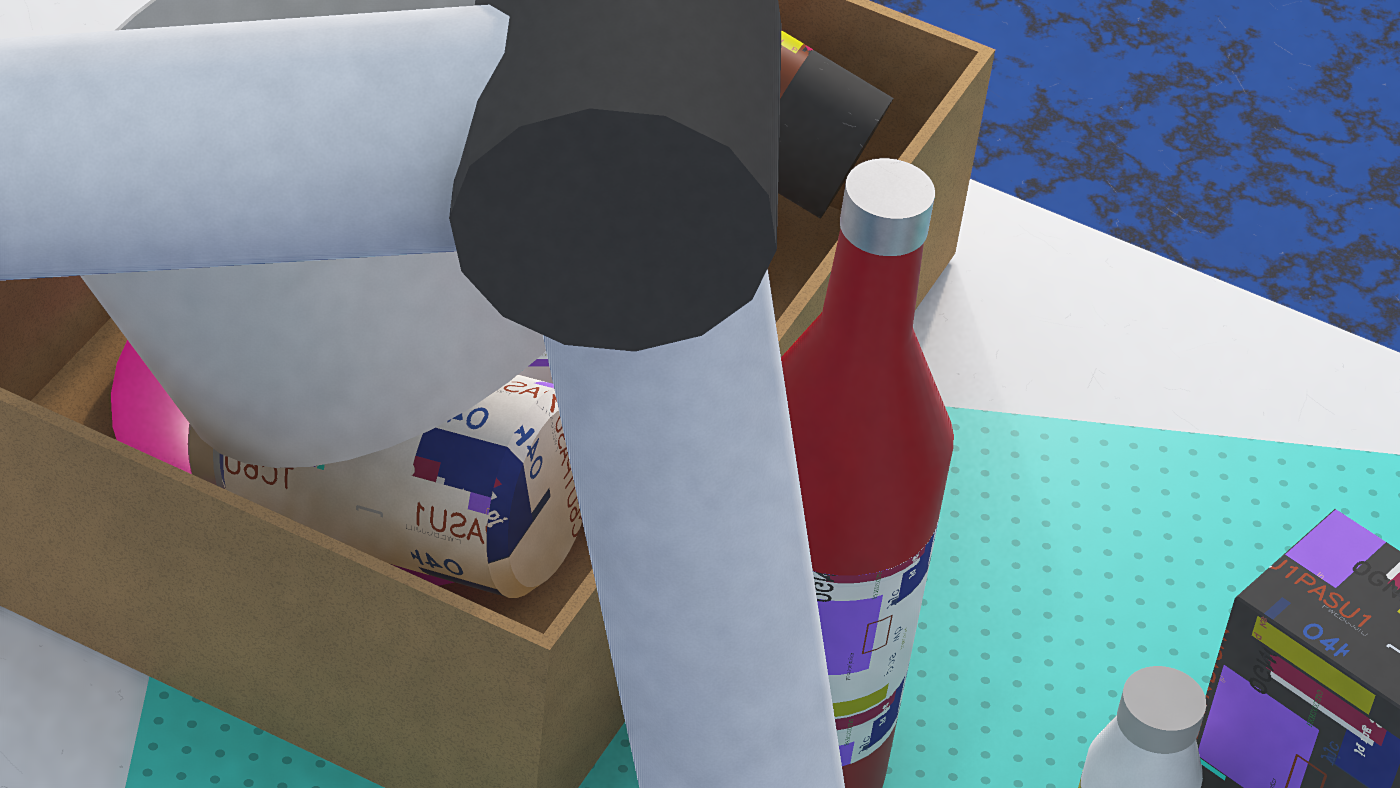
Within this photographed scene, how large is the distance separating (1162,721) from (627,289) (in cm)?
44.0

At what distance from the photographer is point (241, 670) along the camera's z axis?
4.477 ft

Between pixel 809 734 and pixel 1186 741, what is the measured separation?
26.2 cm

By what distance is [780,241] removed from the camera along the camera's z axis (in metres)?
1.606

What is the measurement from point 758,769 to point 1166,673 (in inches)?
11.07

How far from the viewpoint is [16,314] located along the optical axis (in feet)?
4.753

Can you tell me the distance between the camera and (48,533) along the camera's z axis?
4.489ft

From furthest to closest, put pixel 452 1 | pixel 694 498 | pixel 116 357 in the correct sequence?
pixel 116 357 > pixel 452 1 > pixel 694 498

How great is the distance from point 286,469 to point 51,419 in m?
0.102

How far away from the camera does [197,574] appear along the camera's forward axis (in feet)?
4.393

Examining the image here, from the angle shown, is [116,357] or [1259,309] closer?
[116,357]

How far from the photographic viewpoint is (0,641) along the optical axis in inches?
55.35

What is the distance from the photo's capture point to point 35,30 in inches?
65.76

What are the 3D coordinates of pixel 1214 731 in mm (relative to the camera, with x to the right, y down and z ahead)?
(190, 125, 1312)

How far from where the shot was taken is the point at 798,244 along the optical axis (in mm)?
1606

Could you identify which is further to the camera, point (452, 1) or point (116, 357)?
point (116, 357)

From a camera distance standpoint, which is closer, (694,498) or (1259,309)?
(694,498)

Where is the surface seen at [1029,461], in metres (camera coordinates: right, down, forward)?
(0.142, 0.029, 1.526)

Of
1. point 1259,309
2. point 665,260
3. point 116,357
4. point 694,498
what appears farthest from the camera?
point 1259,309

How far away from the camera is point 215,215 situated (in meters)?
0.887

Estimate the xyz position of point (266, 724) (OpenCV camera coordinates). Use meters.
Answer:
(-0.168, 0.128, 1.379)

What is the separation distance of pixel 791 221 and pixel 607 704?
326 millimetres

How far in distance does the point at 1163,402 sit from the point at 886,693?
29.1 cm
